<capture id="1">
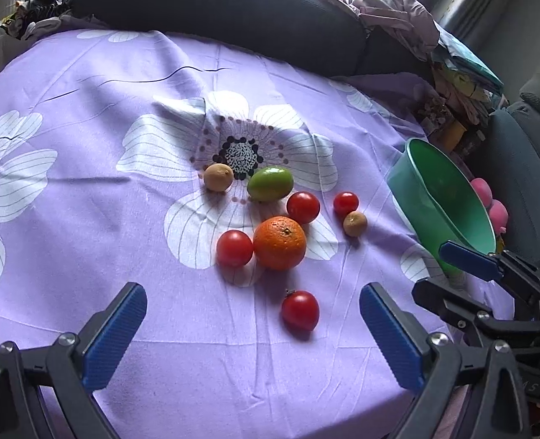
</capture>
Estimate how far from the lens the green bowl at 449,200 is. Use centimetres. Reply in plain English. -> The range from the camera to the green bowl at 449,200 is 37.5 centimetres.
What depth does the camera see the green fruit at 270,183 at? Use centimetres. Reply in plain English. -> Looking through the camera, the green fruit at 270,183 is about 22.9 centimetres away.
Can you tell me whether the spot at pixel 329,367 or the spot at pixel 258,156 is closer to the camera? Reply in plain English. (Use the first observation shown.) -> Comparing the spot at pixel 329,367 with the spot at pixel 258,156, the nearer to the camera is the spot at pixel 329,367.
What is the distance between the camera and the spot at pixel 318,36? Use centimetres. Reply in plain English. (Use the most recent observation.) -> The spot at pixel 318,36 appears at a camera distance of 50.3 centimetres.
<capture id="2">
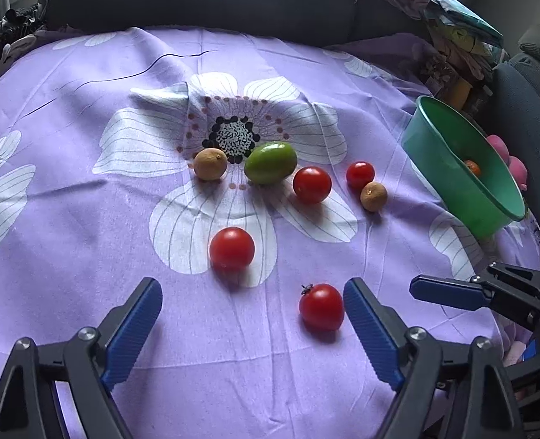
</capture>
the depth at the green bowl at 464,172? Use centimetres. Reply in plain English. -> Looking through the camera, the green bowl at 464,172 is about 18.6 centimetres away.
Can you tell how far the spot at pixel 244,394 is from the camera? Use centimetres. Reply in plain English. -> The spot at pixel 244,394 is at a depth of 10.1 centimetres.
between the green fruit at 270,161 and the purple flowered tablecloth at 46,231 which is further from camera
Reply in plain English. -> Between the purple flowered tablecloth at 46,231 and the green fruit at 270,161, the one that lies farther from the camera is the green fruit.
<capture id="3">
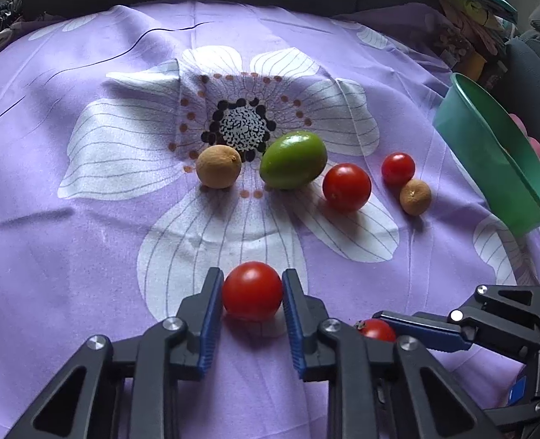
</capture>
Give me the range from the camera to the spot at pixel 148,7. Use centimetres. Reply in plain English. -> Along the camera's viewing axis, the spot at pixel 148,7 is 27.7 centimetres out.
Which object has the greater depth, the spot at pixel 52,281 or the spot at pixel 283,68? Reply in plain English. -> Between the spot at pixel 52,281 and the spot at pixel 283,68, the one lying at greater depth is the spot at pixel 283,68.
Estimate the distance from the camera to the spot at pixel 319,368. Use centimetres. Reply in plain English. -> The distance between the camera and the spot at pixel 319,368 comes out to 6.7 centimetres.
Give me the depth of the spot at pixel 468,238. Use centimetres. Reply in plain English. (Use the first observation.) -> The camera sees the spot at pixel 468,238 at a depth of 32.8 centimetres.
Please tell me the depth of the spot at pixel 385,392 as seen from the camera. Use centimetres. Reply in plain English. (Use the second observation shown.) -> The spot at pixel 385,392 appears at a camera distance of 11.3 centimetres.
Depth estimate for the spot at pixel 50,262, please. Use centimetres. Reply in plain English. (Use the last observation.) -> The depth of the spot at pixel 50,262 is 8.3 centimetres.
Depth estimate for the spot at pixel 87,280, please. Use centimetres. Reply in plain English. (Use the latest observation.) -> The spot at pixel 87,280 lies at roughly 8.4 centimetres from the camera.
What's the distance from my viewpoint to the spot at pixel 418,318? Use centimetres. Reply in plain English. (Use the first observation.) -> Judging by eye, the spot at pixel 418,318 is 20.7 centimetres from the camera.
